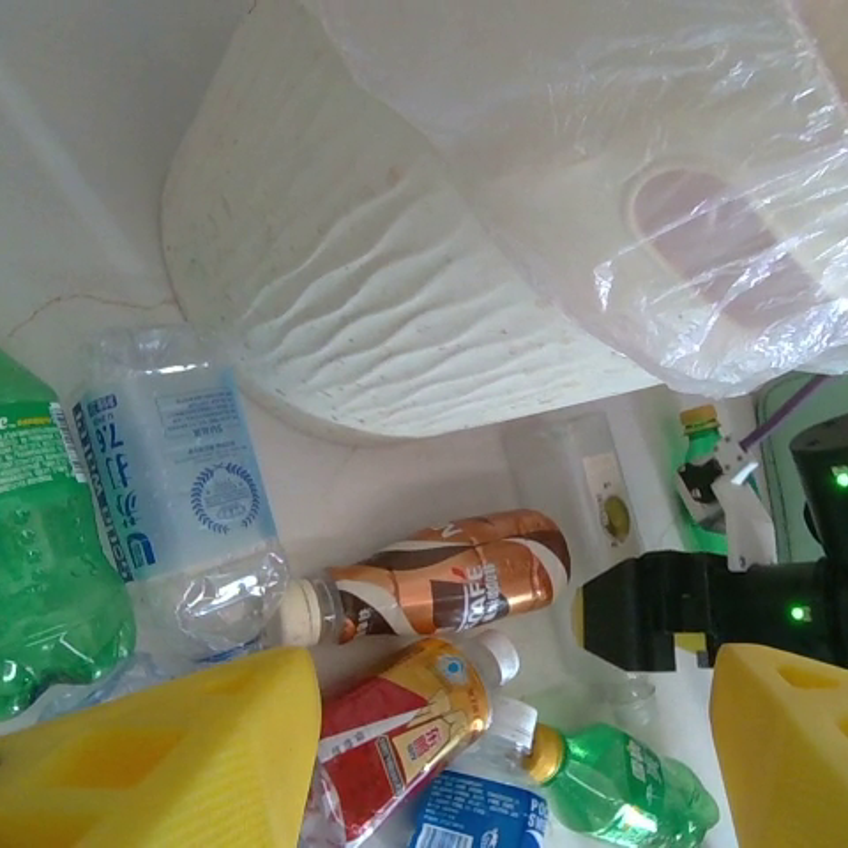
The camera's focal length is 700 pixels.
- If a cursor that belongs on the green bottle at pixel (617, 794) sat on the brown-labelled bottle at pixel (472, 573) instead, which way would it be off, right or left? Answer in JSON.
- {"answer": "left"}
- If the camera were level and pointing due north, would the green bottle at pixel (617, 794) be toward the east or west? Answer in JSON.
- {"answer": "east"}
